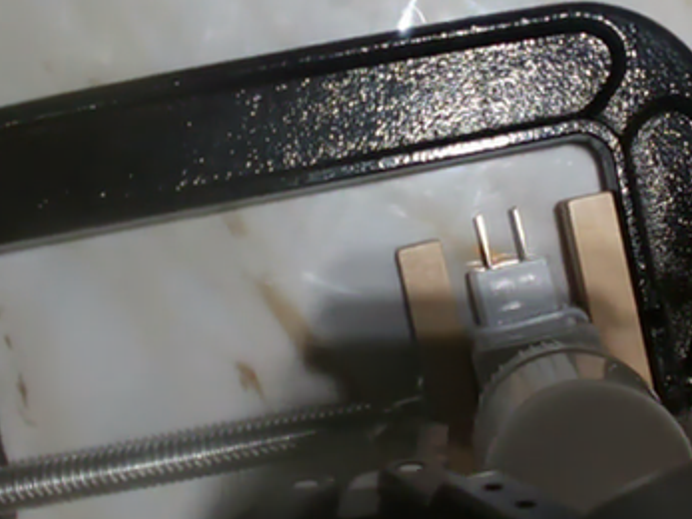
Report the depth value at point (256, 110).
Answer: 298 millimetres
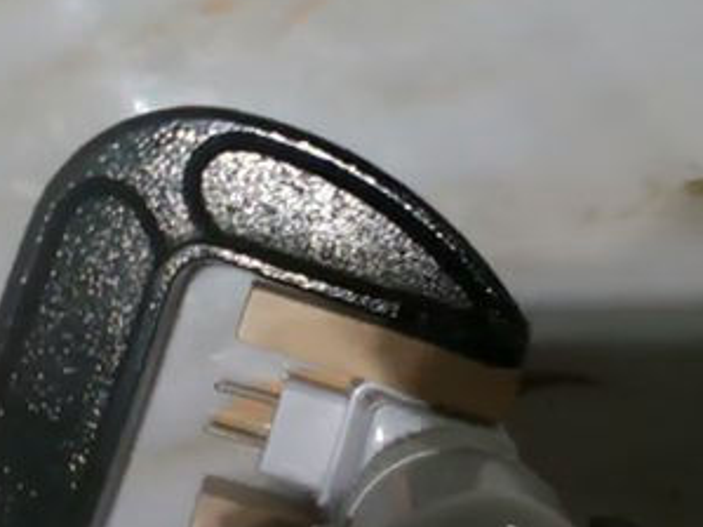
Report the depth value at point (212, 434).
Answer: 304 millimetres
